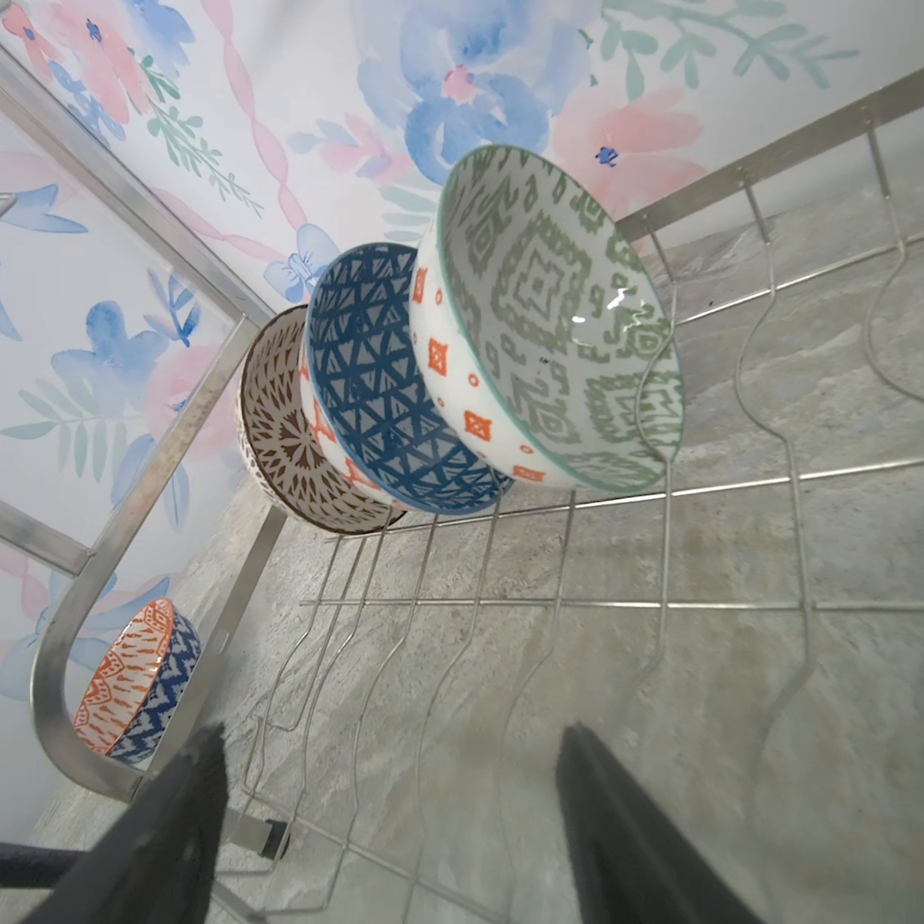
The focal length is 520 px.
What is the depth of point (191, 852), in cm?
7.8
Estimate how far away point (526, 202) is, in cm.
20.0
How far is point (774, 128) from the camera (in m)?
0.261
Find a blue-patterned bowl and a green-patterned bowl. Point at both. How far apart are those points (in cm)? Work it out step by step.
Blue-patterned bowl: at (386, 425), depth ≈ 20.3 cm
Green-patterned bowl: at (540, 329), depth ≈ 21.7 cm
Difference in the image plane ≈ 7.5 cm
Depth difference = 21.7 − 20.3 = 1.4 cm
Total distance = √(difference in the image plane² + depth difference²) = √(7.5² + 1.4²) = 7.6 cm
